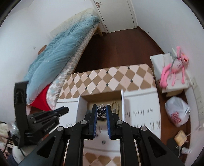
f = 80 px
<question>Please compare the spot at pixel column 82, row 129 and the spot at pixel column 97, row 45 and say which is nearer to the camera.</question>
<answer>The spot at pixel column 82, row 129.</answer>
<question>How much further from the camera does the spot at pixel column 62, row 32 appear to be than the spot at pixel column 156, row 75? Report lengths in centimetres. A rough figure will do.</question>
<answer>94 centimetres.</answer>
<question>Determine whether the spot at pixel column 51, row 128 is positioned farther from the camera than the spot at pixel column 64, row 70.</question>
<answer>No.</answer>
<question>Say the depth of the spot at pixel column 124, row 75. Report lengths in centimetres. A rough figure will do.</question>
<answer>39 centimetres.</answer>
